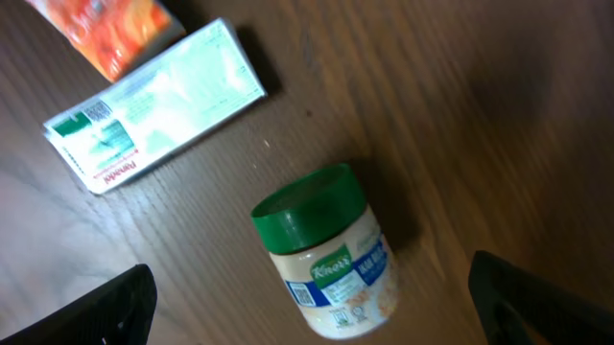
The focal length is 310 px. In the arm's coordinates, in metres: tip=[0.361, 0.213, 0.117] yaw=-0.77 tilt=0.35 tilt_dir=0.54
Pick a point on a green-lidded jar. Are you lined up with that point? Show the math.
Green-lidded jar: at (326, 253)
Where the gripper would land: (293, 231)
Gap right in the image ≈ 0.016 m
Gap up in the image ≈ -0.011 m
Image right, in the arm's axes = (cos(yaw), sin(yaw)) = (cos(-0.77), sin(-0.77)) = (0.718, -0.696)
Image up, in the arm's axes = (-sin(yaw), cos(yaw)) = (0.696, 0.718)
Move = gap right × image right + gap up × image up = 0.016 × (0.718, -0.696) + (-0.011) × (0.696, 0.718) = (0.004, -0.019) m
Goal = tip + move = (0.361, 0.213) + (0.004, -0.019) = (0.365, 0.194) m
Distance to move = √(0.004² + (-0.019)²) = 0.019 m
Lined up (within 0.02 m)? 0.019 < 0.02, so yes
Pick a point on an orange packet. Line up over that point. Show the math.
Orange packet: at (116, 30)
Where the gripper would land: (293, 231)
Gap right in the image ≈ -0.096 m
Gap up in the image ≈ 0.106 m
Image right, in the arm's axes = (cos(yaw), sin(yaw)) = (cos(-0.77), sin(-0.77)) = (0.718, -0.696)
Image up, in the arm's axes = (-sin(yaw), cos(yaw)) = (0.696, 0.718)
Move = gap right × image right + gap up × image up = -0.096 × (0.718, -0.696) + 0.106 × (0.696, 0.718) = (0.005, 0.143) m
Goal = tip + move = (0.361, 0.213) + (0.005, 0.143) = (0.366, 0.356) m
Distance to move = √(0.005² + 0.143²) = 0.143 m
Lined up before moving (within 0.02 m)? 0.143 ≥ 0.02, so no
